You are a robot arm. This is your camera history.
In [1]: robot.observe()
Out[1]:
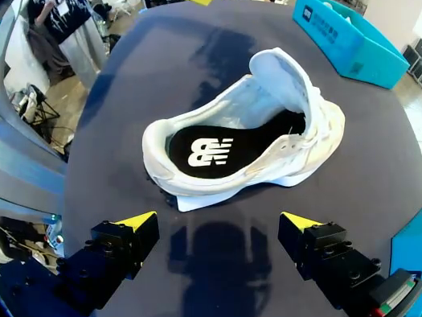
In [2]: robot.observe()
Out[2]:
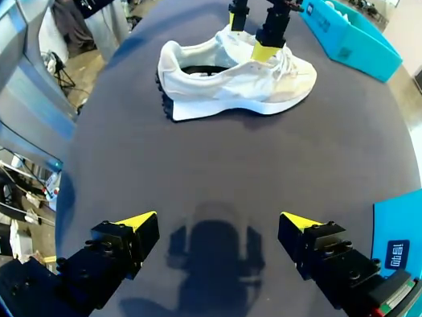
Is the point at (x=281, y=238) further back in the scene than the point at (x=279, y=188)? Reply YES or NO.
NO
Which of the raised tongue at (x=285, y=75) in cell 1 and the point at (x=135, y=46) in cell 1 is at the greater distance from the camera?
That would be the point at (x=135, y=46) in cell 1.
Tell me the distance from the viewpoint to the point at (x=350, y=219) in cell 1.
Depth: 7.5 inches.
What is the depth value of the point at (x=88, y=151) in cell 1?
It's roughly 10.3 inches from the lens.
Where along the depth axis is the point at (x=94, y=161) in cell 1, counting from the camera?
Estimated at 10.0 inches.
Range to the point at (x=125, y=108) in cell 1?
11.4 inches from the camera.
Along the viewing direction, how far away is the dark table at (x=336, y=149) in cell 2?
Around 9.8 inches.
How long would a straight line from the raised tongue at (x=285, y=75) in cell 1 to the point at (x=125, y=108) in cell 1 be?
Approximately 11.3 inches.
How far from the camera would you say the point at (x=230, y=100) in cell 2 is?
The camera is 9.6 inches from the point at (x=230, y=100) in cell 2.
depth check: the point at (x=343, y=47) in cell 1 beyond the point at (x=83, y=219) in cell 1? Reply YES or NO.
YES
